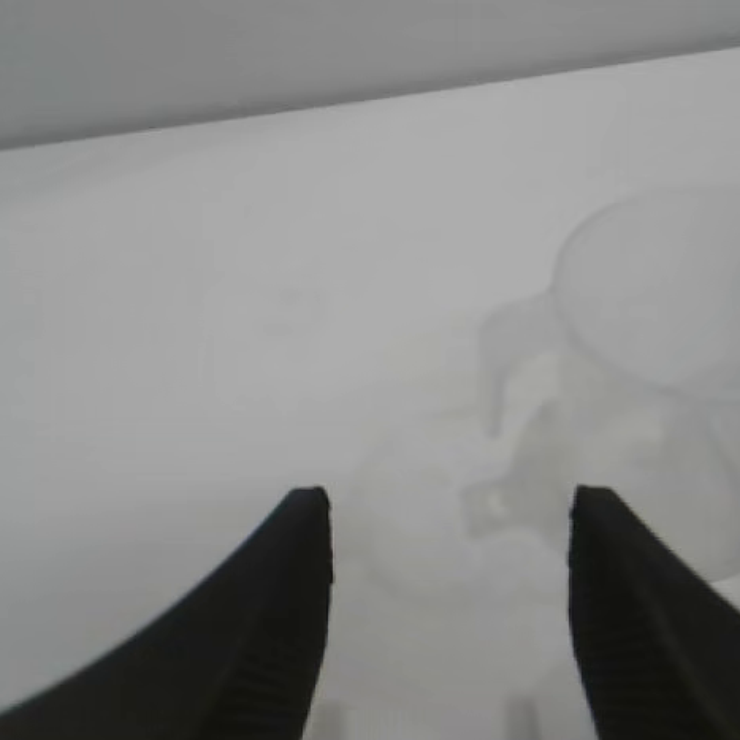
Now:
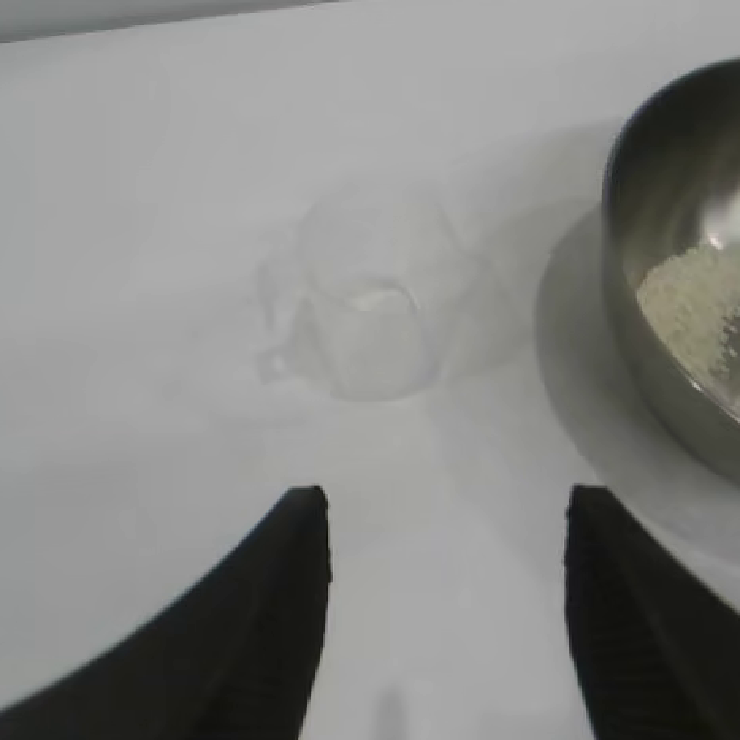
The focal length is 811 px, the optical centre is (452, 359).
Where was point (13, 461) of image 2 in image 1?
[100, 620]
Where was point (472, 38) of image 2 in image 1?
out of view
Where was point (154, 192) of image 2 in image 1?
[351, 272]
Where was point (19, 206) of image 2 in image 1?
[188, 285]
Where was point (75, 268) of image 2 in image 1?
[239, 357]
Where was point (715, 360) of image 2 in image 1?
out of view
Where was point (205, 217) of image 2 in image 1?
[412, 301]
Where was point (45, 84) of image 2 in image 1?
[244, 164]
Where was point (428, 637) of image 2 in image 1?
out of view
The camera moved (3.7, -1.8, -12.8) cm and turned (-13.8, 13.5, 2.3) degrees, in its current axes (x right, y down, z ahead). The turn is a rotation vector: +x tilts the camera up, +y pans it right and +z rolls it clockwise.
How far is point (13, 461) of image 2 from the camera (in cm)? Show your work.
Same point in image 1: (100, 620)
Lens distortion: small
Without the rotation = (100, 620) rotated by (13.8, -13.5, -2.3) degrees = (-123, 456)
Parallax in x = -123 - 13 = -136 px
Pixels from centre = -123 - 452 = -575 px
Depth = (focal length * move right - pixels from centre * move ahead) / parallax = (811 * 3.7 - (-575) * (-12.8)) / (-136) = (3000.7 - 7360) / (-136) = -4359.3 / (-136) = 32.1 cm
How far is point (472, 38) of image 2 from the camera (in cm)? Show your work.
Same point in image 1: out of view, so can't triangulate
Estimated depth ≈ 49.1 cm
